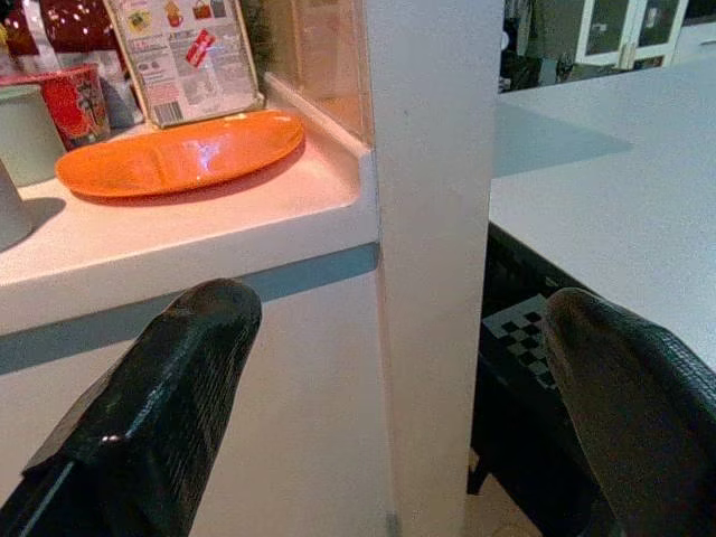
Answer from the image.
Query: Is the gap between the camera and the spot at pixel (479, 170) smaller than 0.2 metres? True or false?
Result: false
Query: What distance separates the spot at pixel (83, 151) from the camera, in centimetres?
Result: 43.9 centimetres
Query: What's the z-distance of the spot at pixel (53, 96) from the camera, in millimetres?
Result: 479 millimetres
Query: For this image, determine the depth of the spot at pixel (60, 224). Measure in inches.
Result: 13.3 inches
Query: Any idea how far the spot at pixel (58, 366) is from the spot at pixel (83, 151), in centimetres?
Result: 22.7 centimetres
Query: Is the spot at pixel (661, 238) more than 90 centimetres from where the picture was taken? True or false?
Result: false
